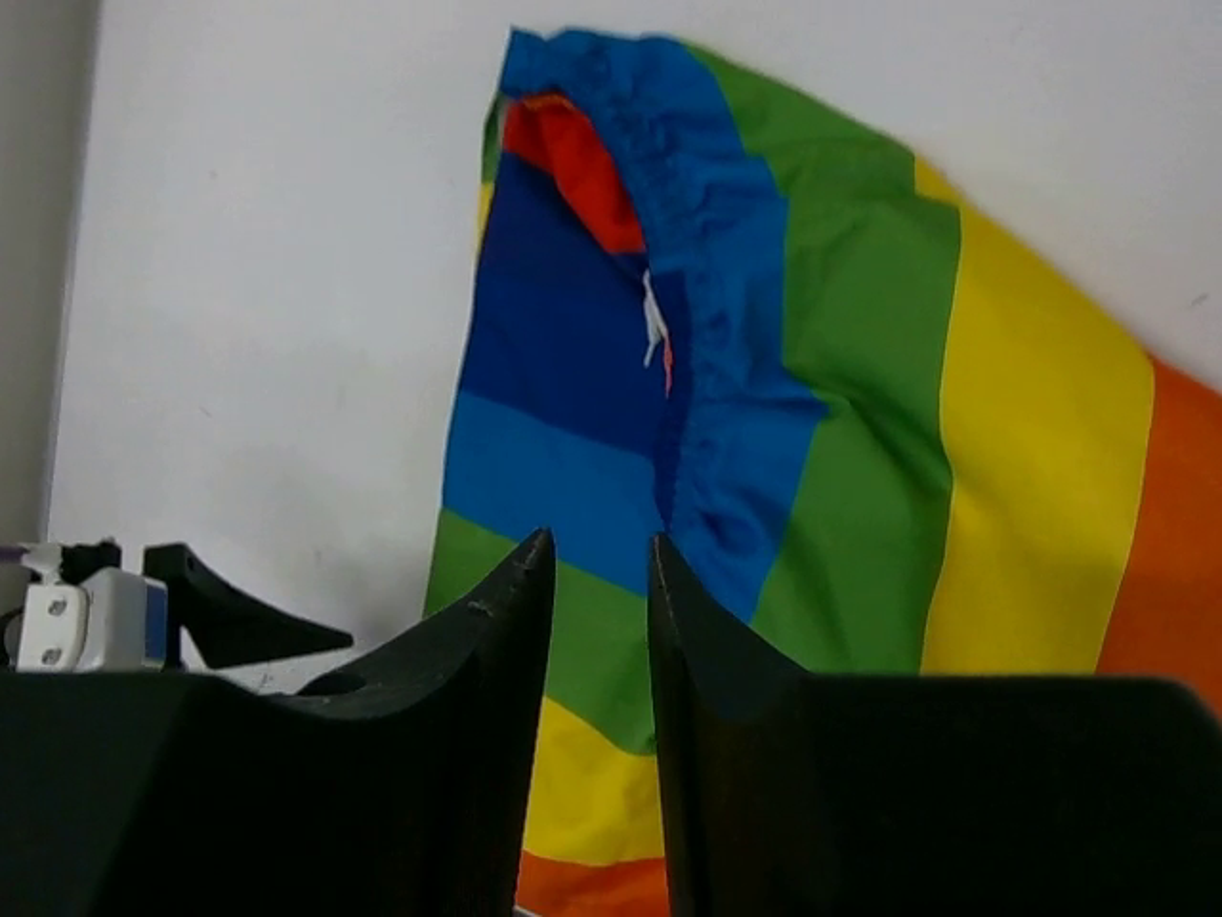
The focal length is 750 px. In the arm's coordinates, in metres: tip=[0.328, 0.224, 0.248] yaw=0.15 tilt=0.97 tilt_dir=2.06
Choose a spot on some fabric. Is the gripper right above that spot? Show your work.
Fabric: at (841, 383)
Spot straight below the gripper: (794, 512)
Error right in the image ~ 0.017 m
Error up in the image ~ 0.051 m
Image right, in the arm's axes = (cos(yaw), sin(yaw)) = (cos(0.15), sin(0.15)) = (0.989, 0.149)
Image up, in the arm's axes = (-sin(yaw), cos(yaw)) = (-0.149, 0.989)
Move = error right * image right + error up * image up = 0.017 * (0.989, 0.149) + 0.051 * (-0.149, 0.989) = (0.009, 0.053) m
New position = tip + move = (0.328, 0.224) + (0.009, 0.053) = (0.337, 0.277) m
Length of the move = sqrt(0.009**2 + 0.053**2) = 0.054 m
Lined up (within 0.02 m)? 0.054 >= 0.02, so no
